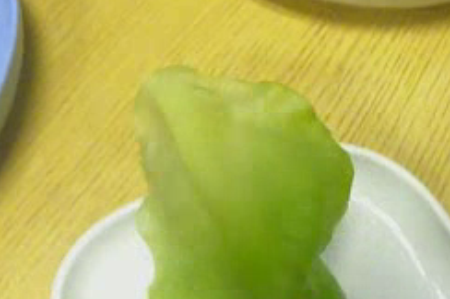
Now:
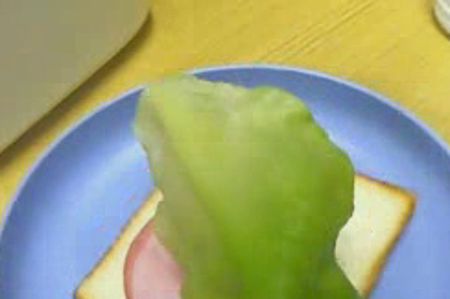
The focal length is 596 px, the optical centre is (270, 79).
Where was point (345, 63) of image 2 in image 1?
out of view
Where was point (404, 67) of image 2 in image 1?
out of view
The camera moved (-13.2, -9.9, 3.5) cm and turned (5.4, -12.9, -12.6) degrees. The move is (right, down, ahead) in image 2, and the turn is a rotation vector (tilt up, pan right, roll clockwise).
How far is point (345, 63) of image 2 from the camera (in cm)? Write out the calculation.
Match in image 1: out of view, so can't triangulate
Estimated depth ~ 31.9 cm
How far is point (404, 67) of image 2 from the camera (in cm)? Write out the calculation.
Match in image 1: out of view, so can't triangulate
Estimated depth ~ 31.7 cm
